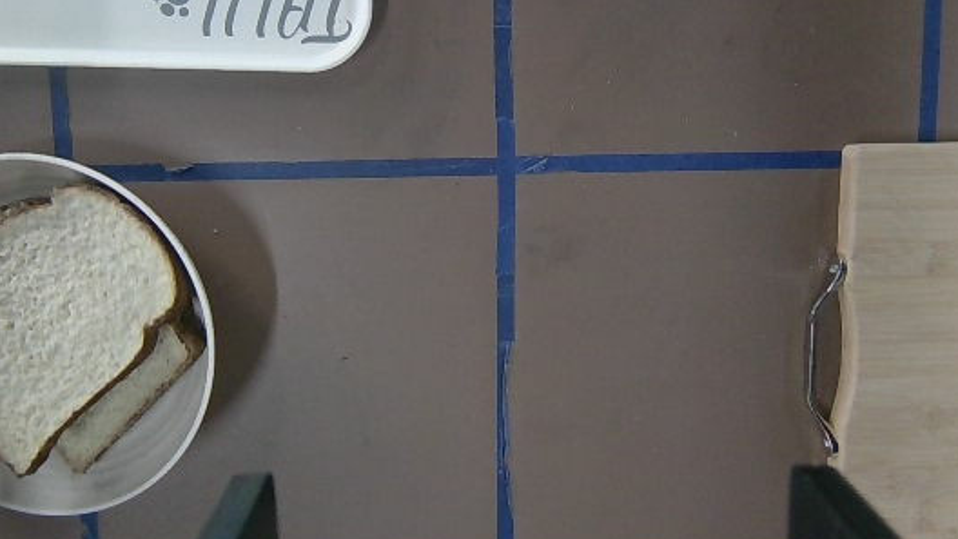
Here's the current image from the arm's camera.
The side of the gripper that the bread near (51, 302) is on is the left.
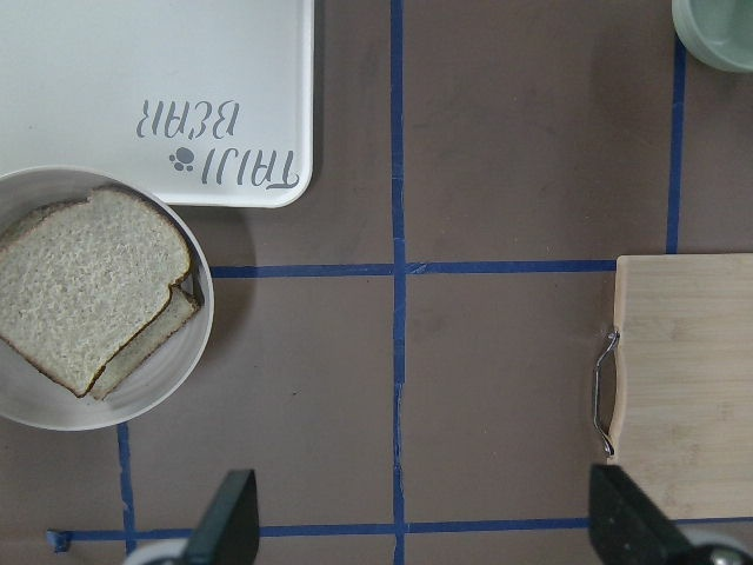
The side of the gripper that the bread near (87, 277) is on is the left.
